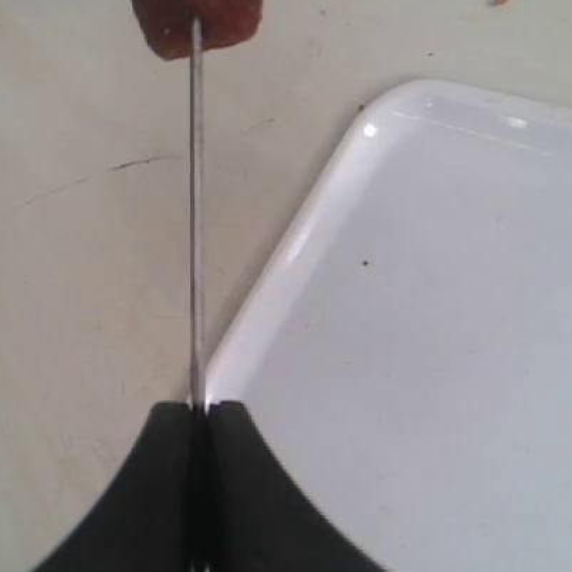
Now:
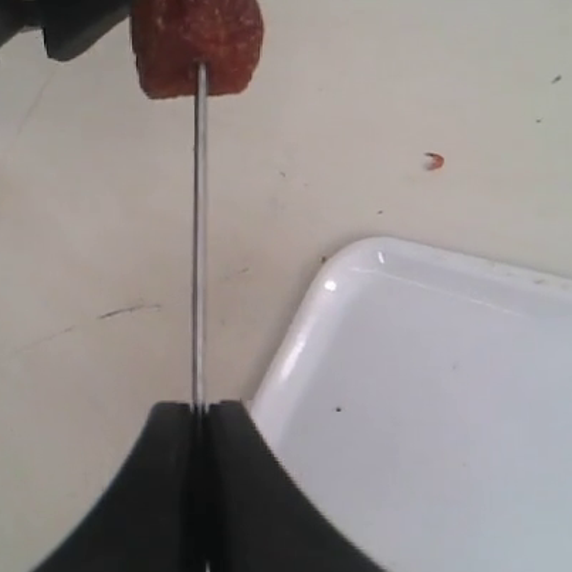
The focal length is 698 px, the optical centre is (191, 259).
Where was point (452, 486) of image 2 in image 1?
[483, 340]
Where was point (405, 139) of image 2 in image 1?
out of view
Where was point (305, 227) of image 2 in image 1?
[343, 72]
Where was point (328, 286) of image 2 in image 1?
[367, 131]
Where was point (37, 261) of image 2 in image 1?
[48, 110]
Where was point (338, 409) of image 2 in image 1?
[365, 262]
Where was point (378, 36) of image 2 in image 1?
out of view
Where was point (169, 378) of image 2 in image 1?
[185, 230]
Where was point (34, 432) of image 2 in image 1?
[44, 281]
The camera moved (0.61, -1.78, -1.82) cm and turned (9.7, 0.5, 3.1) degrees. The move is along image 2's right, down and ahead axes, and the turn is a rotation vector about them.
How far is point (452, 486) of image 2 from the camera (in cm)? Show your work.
Same point in image 1: (483, 340)
Lens distortion: small
With the camera's turn undone = (483, 340) rotated by (-9.7, -0.5, -3.1) degrees = (493, 446)
Parallax in x = 493 - 452 = 41 px
Pixels from centre = 493 - 191 = 302 px
Depth = (focal length * move right - pixels from centre * move ahead) / parallax = (698 * 0.61 - 302 * (-1.82)) / 41 = (425.78 - (-549.64)) / 41 = 975.42 / 41 = 23.8 cm
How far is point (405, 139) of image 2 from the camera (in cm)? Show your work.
Same point in image 1: out of view, so can't triangulate
Estimated depth ~ 32.6 cm
